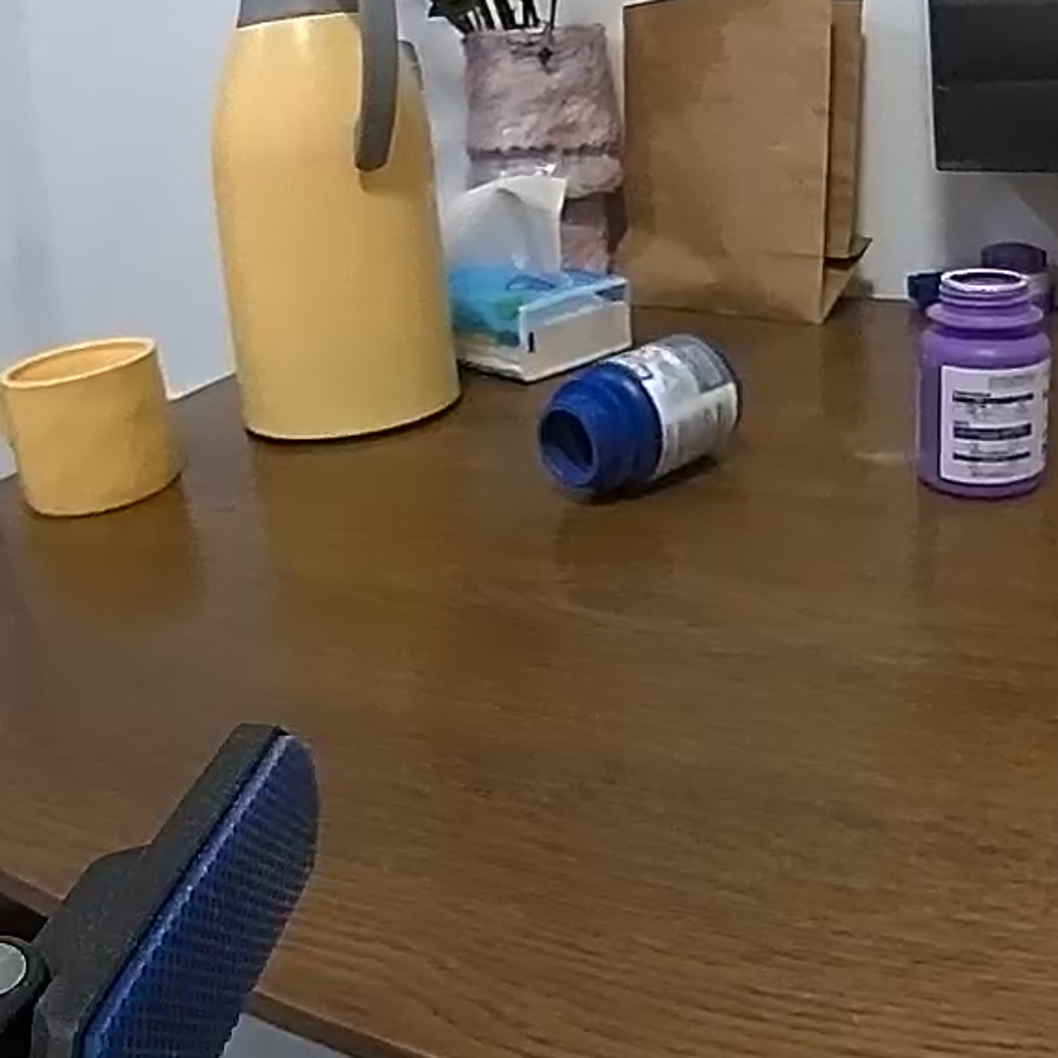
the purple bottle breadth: 6.0 cm.
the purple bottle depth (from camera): 50.0 cm.
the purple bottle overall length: 10.5 cm.
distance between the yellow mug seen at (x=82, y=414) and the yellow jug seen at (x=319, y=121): 20.3 cm.
